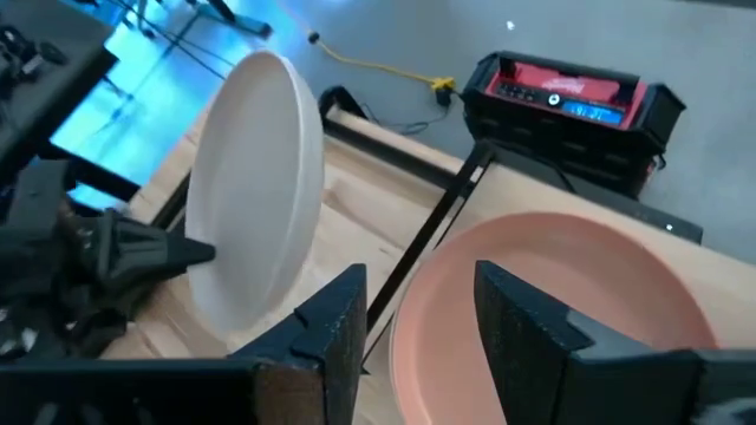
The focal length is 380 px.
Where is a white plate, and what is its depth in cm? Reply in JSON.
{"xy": [255, 184], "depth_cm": 28.1}
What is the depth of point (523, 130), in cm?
111.1
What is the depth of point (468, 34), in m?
1.73
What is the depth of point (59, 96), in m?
0.71
